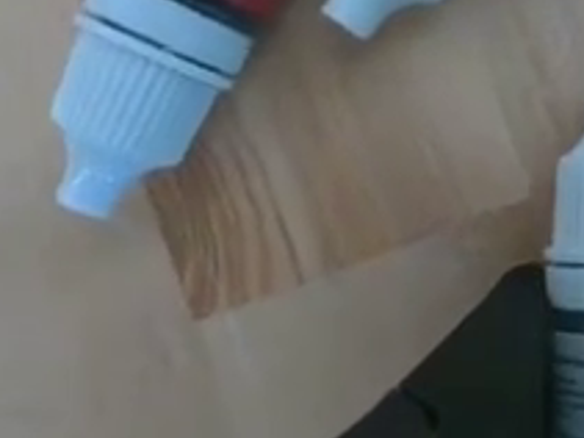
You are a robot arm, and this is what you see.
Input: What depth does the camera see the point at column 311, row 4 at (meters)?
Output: approximately 0.098 m
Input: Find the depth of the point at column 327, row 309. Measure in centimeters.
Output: approximately 10.0 cm
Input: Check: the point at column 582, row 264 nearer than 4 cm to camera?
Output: no
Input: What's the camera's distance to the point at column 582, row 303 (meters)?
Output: approximately 0.081 m
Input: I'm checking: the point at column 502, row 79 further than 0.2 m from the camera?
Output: no
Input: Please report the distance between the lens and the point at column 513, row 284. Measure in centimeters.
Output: approximately 9.6 cm
